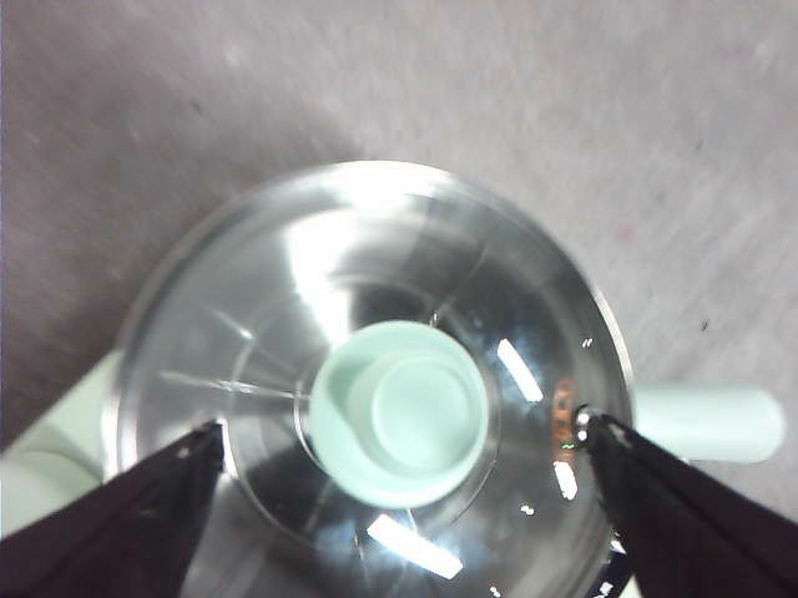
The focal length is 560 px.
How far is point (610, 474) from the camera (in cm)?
10.9
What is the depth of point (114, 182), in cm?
30.6
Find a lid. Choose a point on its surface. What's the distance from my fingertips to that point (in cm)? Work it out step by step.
Where the fingertips would meet: at (412, 435), depth: about 12.3 cm
Lid: at (337, 249), depth: about 18.8 cm
Ahead = object depth - fingertip depth = 18.8 - 12.3 = 6.5 cm
Right of the fingertips: about -2.5 cm
Down from the fingertips: about -4.6 cm
Straight-line distance = sqrt(ahead^2 + right^2 + down^2) = sqrt(6.5^2 + (-2.5)^2 + (-4.6)^2) = 8.3 cm
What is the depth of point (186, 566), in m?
0.11
